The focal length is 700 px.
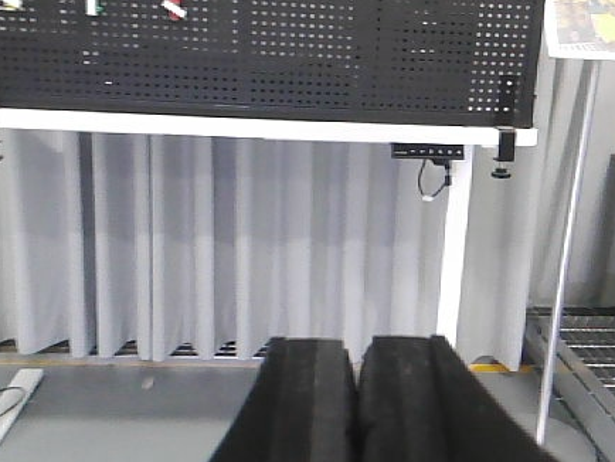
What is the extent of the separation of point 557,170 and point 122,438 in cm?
139.6

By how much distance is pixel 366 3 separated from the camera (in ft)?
3.76

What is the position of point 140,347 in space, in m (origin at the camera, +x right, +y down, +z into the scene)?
(-0.476, 0.335, 2.081)

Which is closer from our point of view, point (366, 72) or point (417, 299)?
point (366, 72)

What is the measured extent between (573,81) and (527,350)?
816 mm

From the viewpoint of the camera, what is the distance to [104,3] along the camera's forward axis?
1.14 meters

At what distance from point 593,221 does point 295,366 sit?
2.24 m

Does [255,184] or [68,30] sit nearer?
[68,30]

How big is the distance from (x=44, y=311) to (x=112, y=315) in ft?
0.65

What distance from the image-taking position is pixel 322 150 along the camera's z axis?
6.302 ft

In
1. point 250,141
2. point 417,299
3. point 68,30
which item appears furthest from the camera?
point 417,299

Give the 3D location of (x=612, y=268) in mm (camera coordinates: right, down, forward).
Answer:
(980, 122, 2213)

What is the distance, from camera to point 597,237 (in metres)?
2.18

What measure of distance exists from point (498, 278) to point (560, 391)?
35.6 cm

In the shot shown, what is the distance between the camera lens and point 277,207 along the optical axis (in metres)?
1.98

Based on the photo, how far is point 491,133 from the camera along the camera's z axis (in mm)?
1197

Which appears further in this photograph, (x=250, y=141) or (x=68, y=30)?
(x=250, y=141)

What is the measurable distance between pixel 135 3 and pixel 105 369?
1231 millimetres

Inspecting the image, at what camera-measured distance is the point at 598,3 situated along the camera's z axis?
1.38m

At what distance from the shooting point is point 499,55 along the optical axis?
3.876 ft

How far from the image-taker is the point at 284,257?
203.7 cm

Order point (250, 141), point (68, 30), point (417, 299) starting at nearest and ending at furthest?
point (68, 30)
point (250, 141)
point (417, 299)

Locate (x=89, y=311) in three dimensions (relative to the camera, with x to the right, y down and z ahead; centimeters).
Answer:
(-61.6, 22.6, 206.6)
